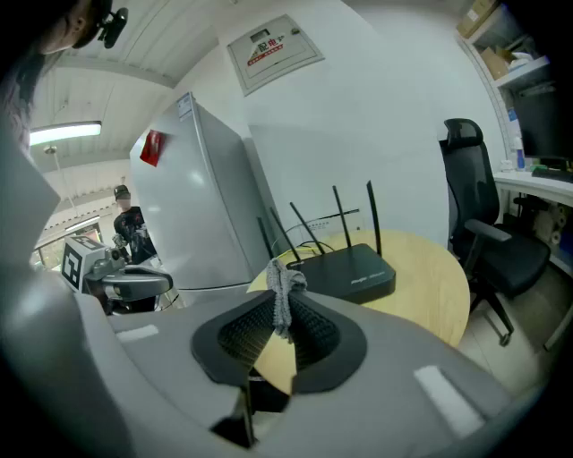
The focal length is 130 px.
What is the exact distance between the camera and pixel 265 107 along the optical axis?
0.560 m

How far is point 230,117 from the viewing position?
2.717 ft

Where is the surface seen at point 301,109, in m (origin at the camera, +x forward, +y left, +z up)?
(0.516, -0.072, 0.543)

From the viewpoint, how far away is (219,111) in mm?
837

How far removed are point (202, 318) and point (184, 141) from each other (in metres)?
0.601

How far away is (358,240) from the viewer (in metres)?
0.482

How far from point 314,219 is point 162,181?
0.724m

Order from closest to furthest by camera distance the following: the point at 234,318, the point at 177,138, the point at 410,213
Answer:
the point at 234,318
the point at 177,138
the point at 410,213

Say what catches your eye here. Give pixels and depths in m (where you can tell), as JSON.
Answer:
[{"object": "wall panel", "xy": [274, 43]}, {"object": "cloth", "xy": [286, 286], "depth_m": 0.104}]

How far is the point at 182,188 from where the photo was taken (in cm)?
43.9

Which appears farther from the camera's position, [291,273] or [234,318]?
[291,273]

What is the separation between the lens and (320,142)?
0.543 meters

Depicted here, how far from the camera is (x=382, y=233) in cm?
44.4

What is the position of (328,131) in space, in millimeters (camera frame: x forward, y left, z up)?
(517, -188, 417)

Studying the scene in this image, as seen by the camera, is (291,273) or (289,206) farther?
(289,206)

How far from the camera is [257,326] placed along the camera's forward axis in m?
0.077

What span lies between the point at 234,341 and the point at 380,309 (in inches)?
9.98

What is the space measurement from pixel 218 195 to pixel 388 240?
1.999 feet
